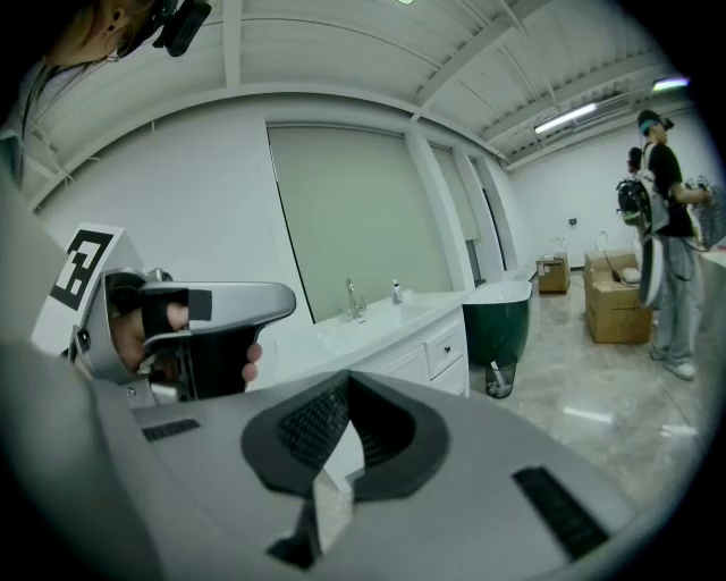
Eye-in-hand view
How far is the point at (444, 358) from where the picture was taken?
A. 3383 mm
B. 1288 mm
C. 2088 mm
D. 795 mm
D.
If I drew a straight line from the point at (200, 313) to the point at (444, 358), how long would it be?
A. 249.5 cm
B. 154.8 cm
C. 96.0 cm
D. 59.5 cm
C.
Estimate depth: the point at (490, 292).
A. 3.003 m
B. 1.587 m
B.
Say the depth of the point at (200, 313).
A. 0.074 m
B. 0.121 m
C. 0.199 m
A.
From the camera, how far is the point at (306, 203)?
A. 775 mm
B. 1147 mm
B.
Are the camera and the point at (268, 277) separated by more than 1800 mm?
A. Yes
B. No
B.
